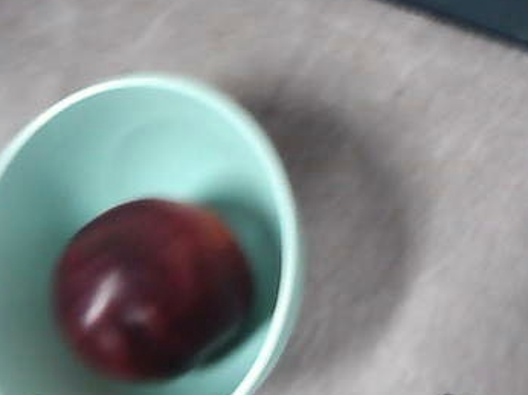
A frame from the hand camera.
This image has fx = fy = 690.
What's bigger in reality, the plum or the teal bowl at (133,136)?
the teal bowl
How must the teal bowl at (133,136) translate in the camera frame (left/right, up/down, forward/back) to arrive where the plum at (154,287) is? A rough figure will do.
right by 0.01 meters, down by 0.05 meters, back by 0.04 meters
